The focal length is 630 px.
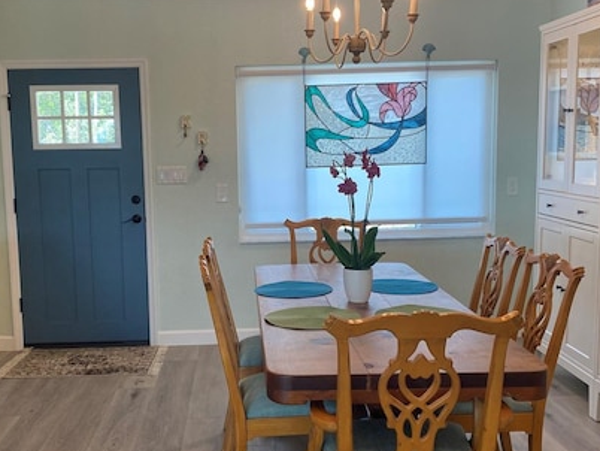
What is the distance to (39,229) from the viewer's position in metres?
4.32

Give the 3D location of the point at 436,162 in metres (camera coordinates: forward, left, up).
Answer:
(4.52, -0.96, 0.45)

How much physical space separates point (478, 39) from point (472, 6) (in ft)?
0.73

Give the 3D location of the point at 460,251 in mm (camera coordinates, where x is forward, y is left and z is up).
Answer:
(4566, -1145, -188)

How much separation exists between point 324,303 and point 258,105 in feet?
7.29

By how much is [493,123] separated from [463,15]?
77 cm

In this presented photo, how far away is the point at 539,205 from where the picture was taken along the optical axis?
3881 mm

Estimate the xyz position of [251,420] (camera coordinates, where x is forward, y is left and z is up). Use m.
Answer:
(2.23, 0.17, -0.70)

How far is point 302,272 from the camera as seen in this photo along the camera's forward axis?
10.7ft

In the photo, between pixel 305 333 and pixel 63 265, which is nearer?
pixel 305 333

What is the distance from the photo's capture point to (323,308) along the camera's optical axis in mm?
2466

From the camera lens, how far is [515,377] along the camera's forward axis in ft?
5.96

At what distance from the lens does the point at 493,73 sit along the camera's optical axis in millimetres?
4496

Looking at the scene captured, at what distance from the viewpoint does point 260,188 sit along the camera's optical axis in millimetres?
4488

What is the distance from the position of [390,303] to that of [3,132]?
10.1 ft

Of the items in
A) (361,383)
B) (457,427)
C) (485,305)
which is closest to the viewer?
(361,383)

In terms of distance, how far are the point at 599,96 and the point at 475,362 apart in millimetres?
2023

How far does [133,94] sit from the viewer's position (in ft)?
14.0

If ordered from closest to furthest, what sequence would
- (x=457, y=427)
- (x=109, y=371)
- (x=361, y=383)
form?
(x=361, y=383), (x=457, y=427), (x=109, y=371)

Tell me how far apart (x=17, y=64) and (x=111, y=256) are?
1444mm

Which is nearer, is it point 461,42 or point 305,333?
point 305,333

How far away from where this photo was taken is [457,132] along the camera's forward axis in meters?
4.51

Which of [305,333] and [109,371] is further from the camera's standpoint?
[109,371]
